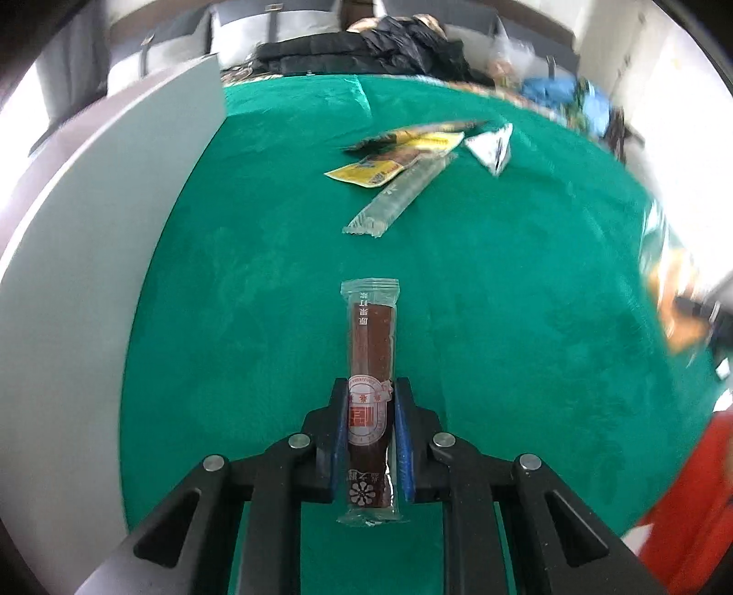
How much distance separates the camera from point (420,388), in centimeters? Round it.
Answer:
13
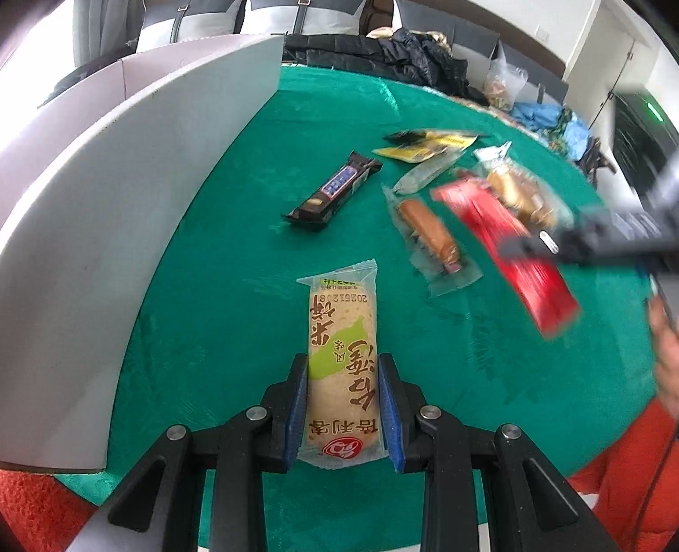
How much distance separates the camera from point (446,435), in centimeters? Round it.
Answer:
6
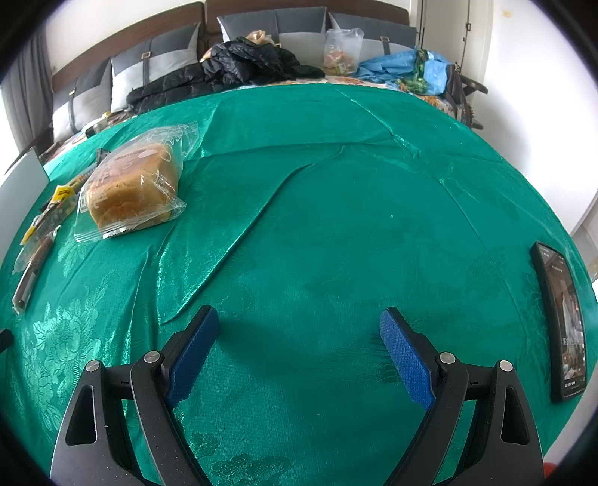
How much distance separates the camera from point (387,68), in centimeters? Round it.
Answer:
86
